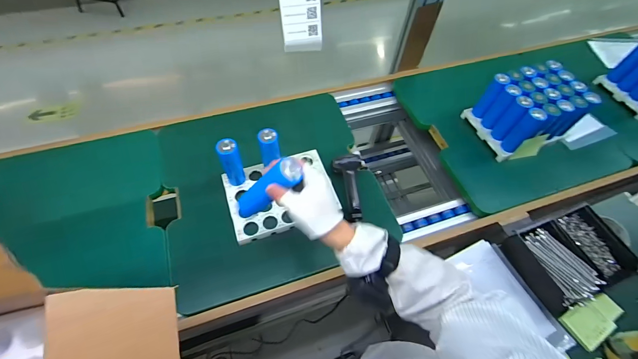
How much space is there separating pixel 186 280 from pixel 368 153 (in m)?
0.908

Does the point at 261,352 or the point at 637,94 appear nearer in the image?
the point at 637,94

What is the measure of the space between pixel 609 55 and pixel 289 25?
3.883 feet

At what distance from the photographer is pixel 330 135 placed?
0.813 meters

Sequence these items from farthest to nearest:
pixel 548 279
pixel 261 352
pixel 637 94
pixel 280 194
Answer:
pixel 261 352 → pixel 637 94 → pixel 548 279 → pixel 280 194

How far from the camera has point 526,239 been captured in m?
0.670

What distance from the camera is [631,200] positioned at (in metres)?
0.791

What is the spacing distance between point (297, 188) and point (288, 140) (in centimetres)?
40.3

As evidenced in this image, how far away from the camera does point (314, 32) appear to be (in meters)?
0.440

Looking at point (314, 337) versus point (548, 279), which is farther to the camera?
point (314, 337)

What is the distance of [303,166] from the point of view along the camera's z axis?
43.6cm

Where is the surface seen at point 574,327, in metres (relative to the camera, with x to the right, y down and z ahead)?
(0.511, 0.295, 0.606)

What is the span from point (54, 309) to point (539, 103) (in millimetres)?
954

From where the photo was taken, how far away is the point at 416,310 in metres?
0.449

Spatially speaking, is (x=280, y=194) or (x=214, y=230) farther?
(x=214, y=230)

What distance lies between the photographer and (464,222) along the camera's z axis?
76.9 cm

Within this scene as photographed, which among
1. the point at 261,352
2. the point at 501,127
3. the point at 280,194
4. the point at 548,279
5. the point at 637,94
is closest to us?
the point at 280,194

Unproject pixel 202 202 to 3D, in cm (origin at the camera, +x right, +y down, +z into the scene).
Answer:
(-31.2, 6.2, 81.0)

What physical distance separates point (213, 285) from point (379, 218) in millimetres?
466

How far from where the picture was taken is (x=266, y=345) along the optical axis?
1286mm

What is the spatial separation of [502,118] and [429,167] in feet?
0.818

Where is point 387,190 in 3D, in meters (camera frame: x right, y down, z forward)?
(0.301, 0.048, 1.333)

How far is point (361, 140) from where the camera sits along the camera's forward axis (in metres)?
1.360
